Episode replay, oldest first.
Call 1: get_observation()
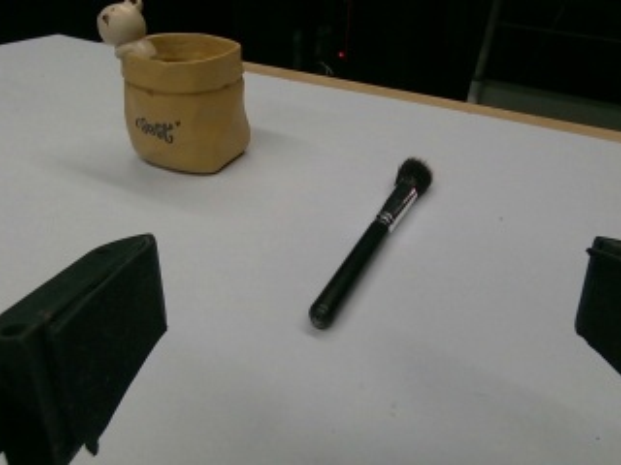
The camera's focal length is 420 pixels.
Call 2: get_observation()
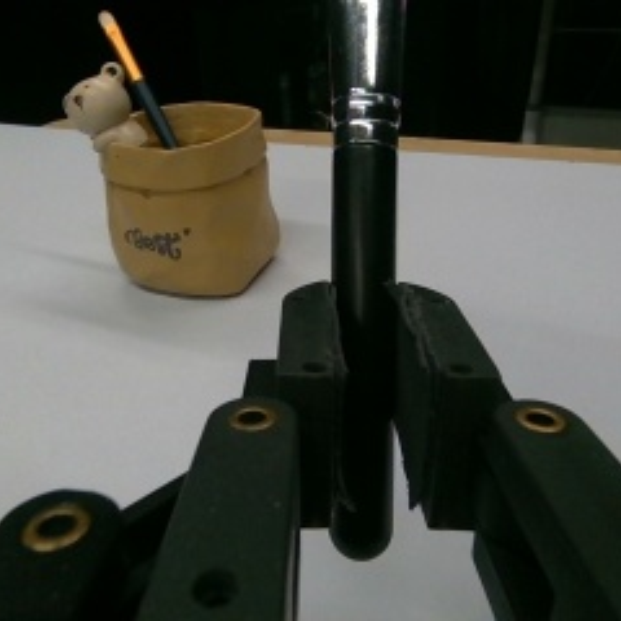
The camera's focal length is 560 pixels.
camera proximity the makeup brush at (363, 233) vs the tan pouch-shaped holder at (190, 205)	the makeup brush
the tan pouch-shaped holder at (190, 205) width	7.9 centimeters
